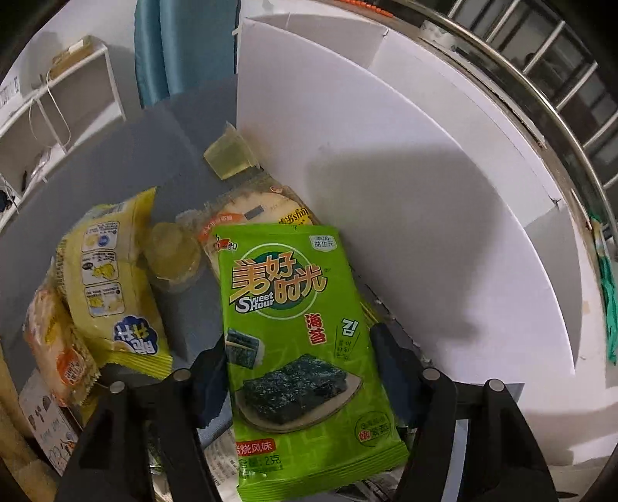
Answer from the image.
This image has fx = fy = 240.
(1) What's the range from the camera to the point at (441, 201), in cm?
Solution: It's about 8.3 cm away.
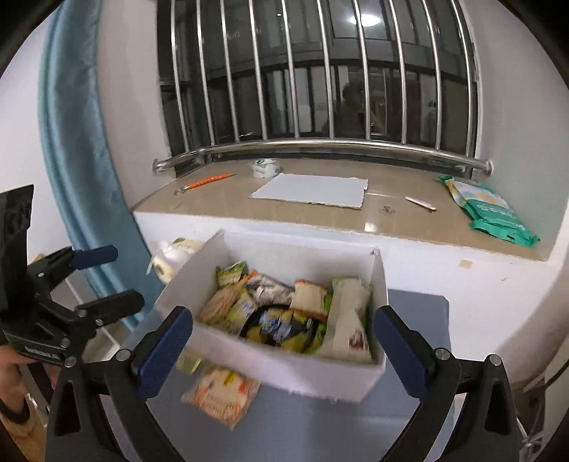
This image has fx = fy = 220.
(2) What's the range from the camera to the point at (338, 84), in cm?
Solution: It's about 57.4 cm away.
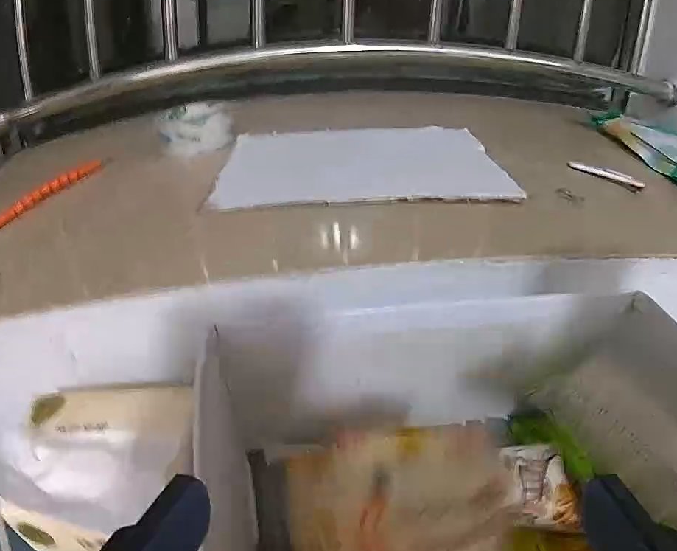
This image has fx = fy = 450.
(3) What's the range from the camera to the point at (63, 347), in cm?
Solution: It's about 27.9 cm away.
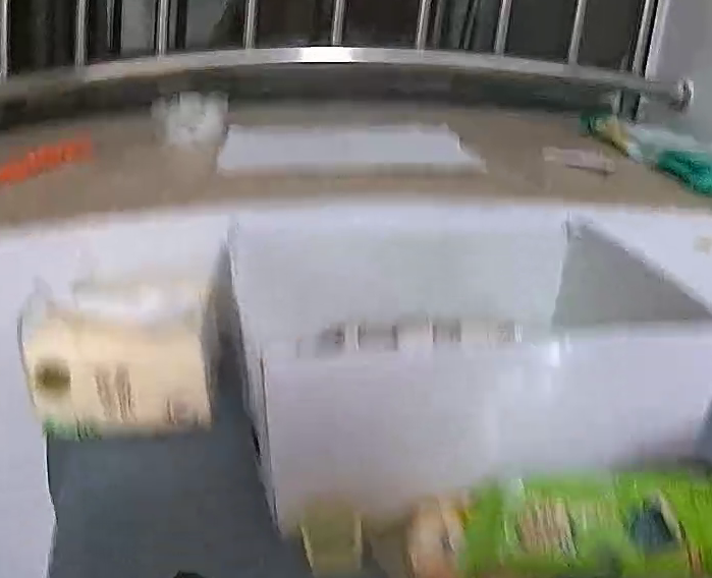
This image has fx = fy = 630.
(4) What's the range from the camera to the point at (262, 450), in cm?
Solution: It's about 33.5 cm away.
